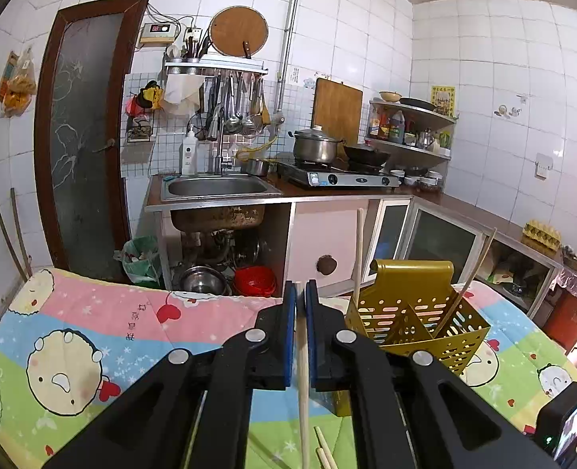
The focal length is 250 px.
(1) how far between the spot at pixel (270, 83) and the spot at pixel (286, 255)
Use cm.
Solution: approx 103.9cm
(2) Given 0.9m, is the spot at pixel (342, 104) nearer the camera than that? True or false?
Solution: False.
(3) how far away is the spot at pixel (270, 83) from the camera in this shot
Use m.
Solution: Looks like 1.312m.
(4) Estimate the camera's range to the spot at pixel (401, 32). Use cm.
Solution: Roughly 153.9cm.
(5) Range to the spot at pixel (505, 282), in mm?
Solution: About 977mm.
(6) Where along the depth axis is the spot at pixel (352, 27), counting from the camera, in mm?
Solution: Estimated at 1351mm.
